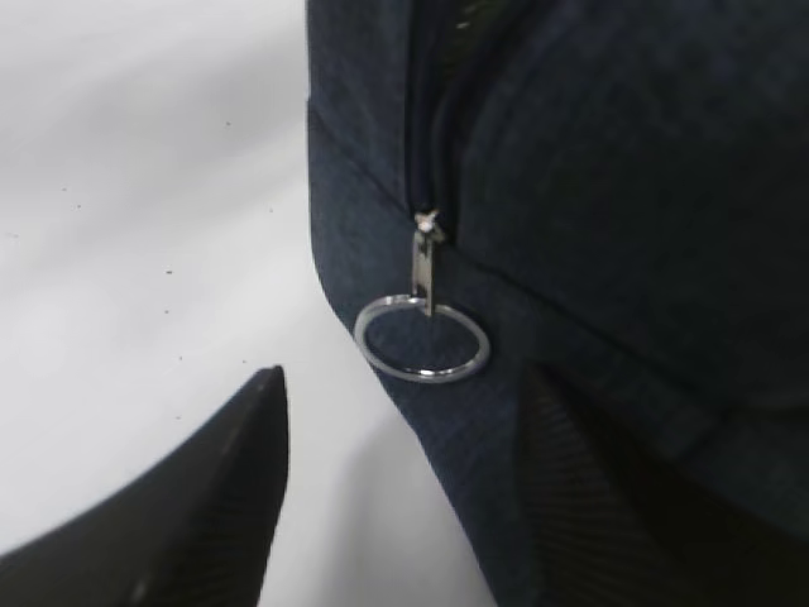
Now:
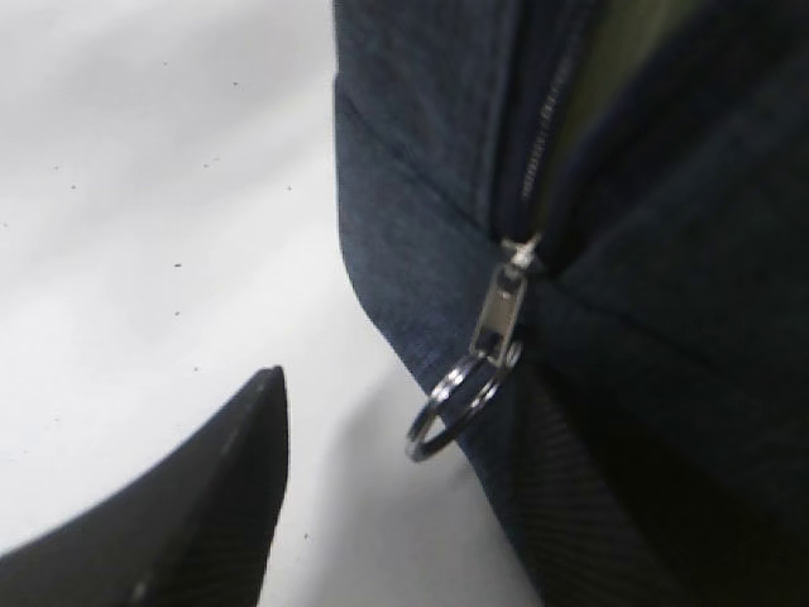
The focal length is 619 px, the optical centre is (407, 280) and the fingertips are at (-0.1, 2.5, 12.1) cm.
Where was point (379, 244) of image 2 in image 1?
[337, 237]
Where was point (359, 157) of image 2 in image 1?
[323, 159]
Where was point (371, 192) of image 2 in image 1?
[330, 189]
